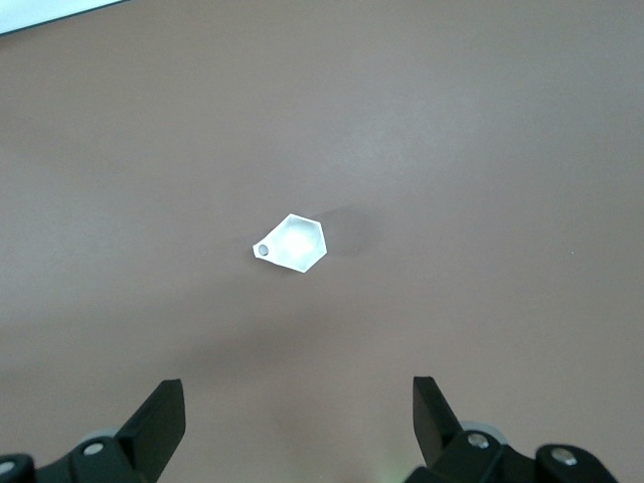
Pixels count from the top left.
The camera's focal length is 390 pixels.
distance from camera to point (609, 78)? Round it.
Roughly 62 centimetres.
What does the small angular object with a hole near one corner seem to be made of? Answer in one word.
Plastic
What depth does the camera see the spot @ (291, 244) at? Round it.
Roughly 63 centimetres.
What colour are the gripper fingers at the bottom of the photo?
The gripper fingers are black.
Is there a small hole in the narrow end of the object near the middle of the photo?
Yes, there is.
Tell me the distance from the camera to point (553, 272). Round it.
Roughly 66 centimetres.
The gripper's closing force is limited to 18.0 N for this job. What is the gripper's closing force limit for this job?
The closing force limit is 18.0 N.
